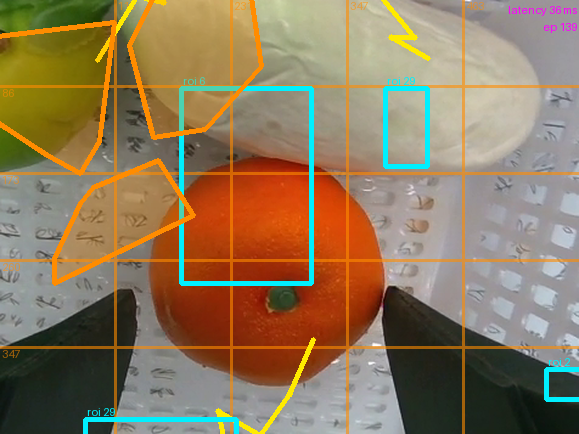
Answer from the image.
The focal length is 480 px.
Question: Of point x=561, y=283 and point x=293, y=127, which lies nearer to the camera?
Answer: Point x=293, y=127

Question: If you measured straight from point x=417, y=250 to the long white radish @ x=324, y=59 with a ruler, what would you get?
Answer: Roughly 11.1 centimetres

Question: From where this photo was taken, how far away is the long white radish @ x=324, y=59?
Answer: Roughly 10.6 centimetres

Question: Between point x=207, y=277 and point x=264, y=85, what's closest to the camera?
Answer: Point x=264, y=85

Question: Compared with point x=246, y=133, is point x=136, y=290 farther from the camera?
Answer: Yes

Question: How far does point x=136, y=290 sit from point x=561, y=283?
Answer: Roughly 15.1 centimetres

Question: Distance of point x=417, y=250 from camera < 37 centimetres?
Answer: Yes

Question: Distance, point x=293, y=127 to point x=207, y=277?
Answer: Roughly 4.6 centimetres

